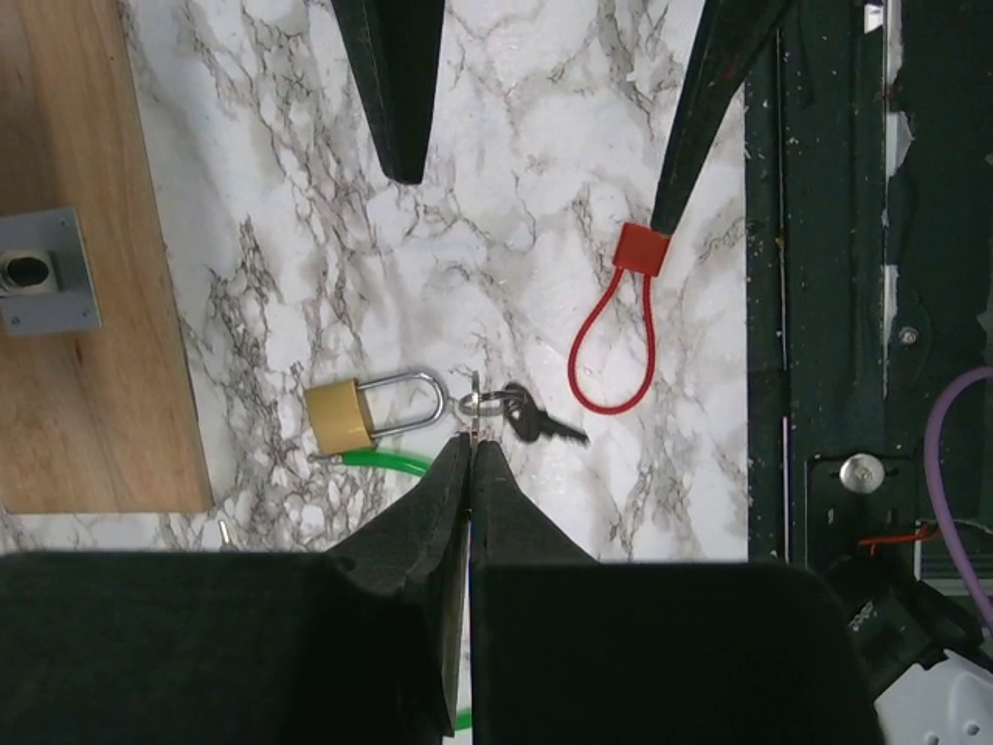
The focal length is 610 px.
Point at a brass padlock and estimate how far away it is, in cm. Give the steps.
Position in the image: (335, 404)
Opposite edges: (311, 423), (443, 396)
Apparent size = √((443 − 311)² + (423 − 396)²) = 135 px
Physical size ≈ 11.4 cm
Distance from the camera = focal length × physical size / apparent size = 610 × 11.4 / 135 = 51.5 cm
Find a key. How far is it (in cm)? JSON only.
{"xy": [529, 419], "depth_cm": 47.4}
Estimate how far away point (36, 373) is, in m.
0.54
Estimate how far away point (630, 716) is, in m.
0.03
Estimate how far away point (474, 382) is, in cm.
47.7
